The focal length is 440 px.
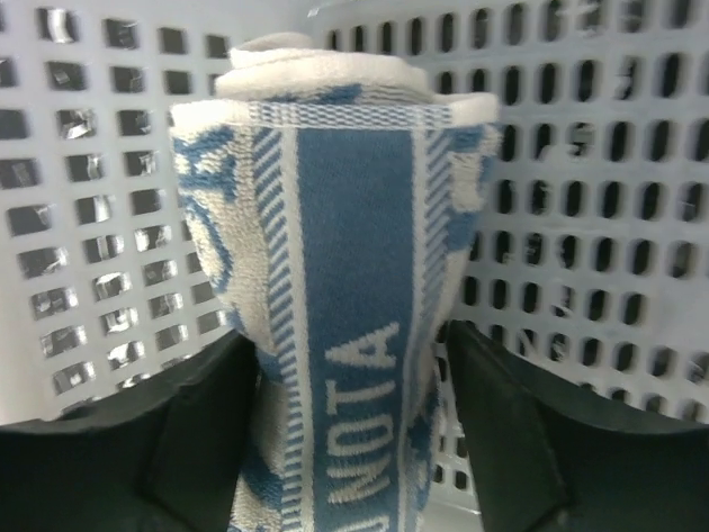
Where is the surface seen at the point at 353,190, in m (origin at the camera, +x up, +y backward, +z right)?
(0.016, -0.091, 0.000)

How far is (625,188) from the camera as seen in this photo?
124 mm

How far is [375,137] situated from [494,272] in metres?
0.08

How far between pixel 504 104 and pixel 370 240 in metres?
0.07

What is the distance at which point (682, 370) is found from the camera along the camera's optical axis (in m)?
0.13

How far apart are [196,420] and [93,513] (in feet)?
0.10

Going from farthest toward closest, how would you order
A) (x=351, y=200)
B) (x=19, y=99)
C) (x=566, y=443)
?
(x=19, y=99) → (x=351, y=200) → (x=566, y=443)

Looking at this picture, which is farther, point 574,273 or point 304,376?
point 574,273

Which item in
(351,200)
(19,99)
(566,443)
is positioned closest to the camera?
(566,443)

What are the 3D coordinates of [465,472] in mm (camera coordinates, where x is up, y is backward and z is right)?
(-83, -173, 44)

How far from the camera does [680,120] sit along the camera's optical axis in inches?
4.47

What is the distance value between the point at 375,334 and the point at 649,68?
0.325ft

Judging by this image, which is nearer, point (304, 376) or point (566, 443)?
point (566, 443)

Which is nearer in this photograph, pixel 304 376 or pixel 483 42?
pixel 304 376

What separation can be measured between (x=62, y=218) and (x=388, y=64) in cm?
10.6

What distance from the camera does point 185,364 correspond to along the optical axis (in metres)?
0.10

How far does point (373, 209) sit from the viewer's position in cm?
9.4

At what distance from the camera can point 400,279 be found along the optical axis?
0.331 ft

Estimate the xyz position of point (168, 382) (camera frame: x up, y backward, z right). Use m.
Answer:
(-0.024, -0.091, -0.039)

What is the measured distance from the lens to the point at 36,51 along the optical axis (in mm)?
122

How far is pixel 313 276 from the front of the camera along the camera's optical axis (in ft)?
0.31

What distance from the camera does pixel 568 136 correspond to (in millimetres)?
126

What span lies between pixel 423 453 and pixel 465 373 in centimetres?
2.9
